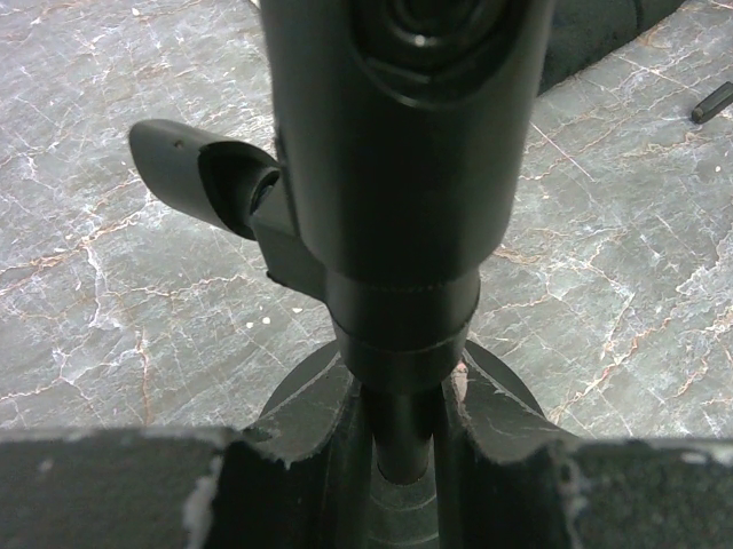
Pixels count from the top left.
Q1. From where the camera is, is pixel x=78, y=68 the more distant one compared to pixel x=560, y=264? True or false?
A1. True.

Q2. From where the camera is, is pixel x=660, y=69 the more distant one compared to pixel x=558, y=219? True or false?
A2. True.

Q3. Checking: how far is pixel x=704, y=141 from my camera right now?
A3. I'd say 246 mm.

